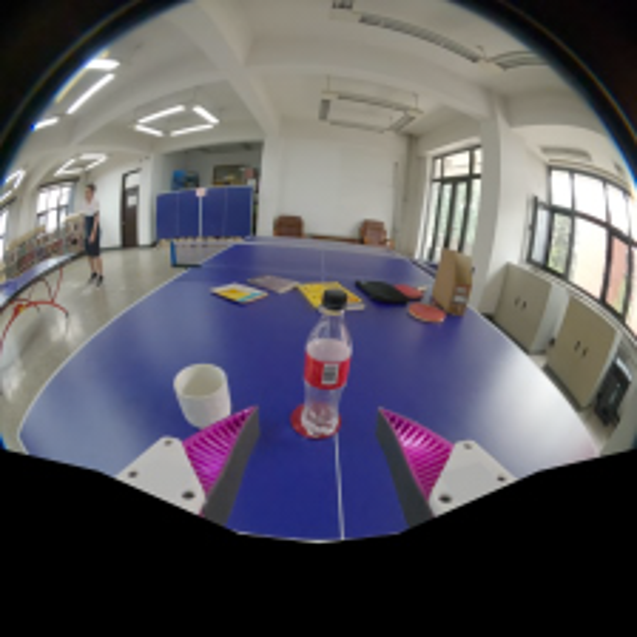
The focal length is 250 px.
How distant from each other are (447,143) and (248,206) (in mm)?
4958

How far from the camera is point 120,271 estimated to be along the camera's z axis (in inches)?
154.96

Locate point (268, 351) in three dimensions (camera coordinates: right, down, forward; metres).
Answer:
(-0.126, 0.084, 0.615)

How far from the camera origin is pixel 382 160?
215.94 inches

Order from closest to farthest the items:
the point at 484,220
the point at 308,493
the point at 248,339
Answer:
the point at 308,493
the point at 248,339
the point at 484,220

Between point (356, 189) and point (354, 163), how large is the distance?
28.47 inches

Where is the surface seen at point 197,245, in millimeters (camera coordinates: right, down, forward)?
(-747, -442, 1360)

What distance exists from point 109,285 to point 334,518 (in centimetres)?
478.2

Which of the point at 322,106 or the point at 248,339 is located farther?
the point at 322,106

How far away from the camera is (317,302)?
0.922 metres

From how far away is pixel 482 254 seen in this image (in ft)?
9.297

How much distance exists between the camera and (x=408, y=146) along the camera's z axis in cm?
527.5

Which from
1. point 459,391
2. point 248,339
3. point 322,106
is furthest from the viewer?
point 322,106

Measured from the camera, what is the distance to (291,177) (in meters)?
5.686

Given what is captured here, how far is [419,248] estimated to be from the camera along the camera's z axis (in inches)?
229.44

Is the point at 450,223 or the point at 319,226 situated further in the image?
the point at 319,226

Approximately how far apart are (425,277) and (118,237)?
9.030m

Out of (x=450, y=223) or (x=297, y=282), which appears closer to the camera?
(x=297, y=282)

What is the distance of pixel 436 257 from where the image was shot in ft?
17.044

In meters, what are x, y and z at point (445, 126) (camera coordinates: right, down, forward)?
(2.749, -4.168, 3.591)

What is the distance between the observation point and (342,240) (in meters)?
6.407

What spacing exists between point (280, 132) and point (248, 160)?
2.693 m

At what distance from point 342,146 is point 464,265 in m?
6.076
